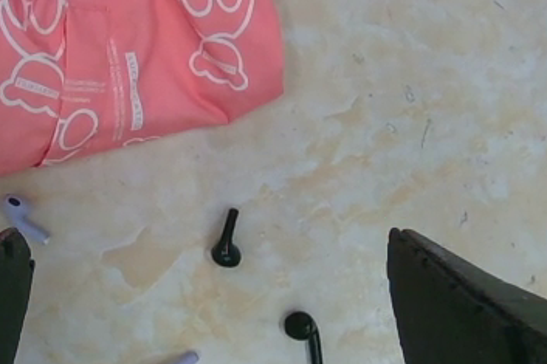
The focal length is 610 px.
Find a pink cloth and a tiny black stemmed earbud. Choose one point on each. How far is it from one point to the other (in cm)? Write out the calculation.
Pink cloth: at (3, 3), depth ≈ 25.7 cm
Tiny black stemmed earbud: at (299, 326), depth ≈ 32.7 cm
Gap across the image ≈ 20.7 cm
Depth gap = 32.7 - 25.7 = 7.0 cm
Distance = √(gap across the image² + depth gap²) = √(20.7² + 7.0²) = 21.9 cm
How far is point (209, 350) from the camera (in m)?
0.325
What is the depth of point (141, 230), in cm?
33.3
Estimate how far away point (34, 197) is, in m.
0.329
